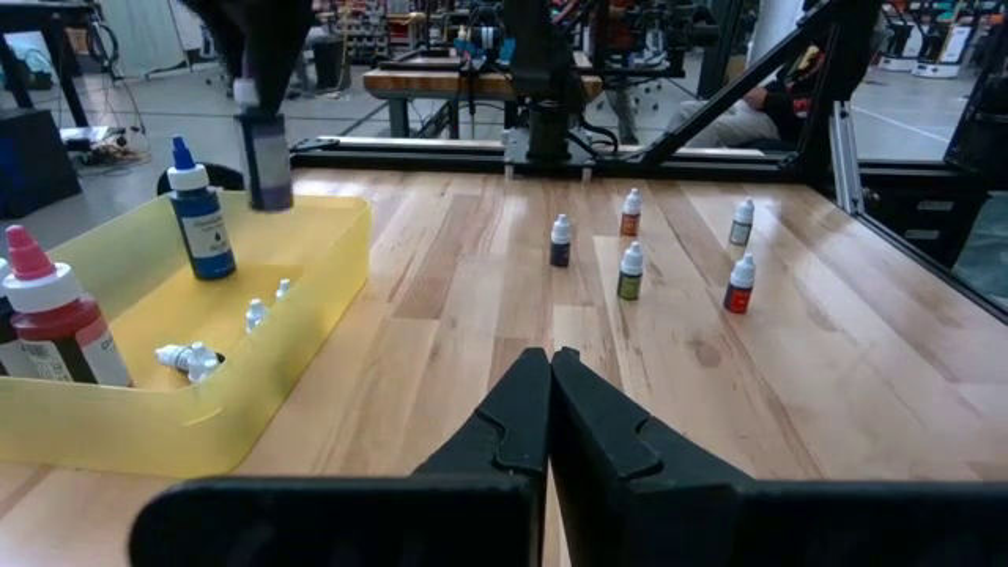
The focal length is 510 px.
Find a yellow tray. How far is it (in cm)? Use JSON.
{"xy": [169, 427], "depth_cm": 24.4}
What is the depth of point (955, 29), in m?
3.71
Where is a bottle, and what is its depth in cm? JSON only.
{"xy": [194, 199], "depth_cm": 41.4}
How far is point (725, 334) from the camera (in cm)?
38.9
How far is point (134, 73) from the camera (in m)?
4.34
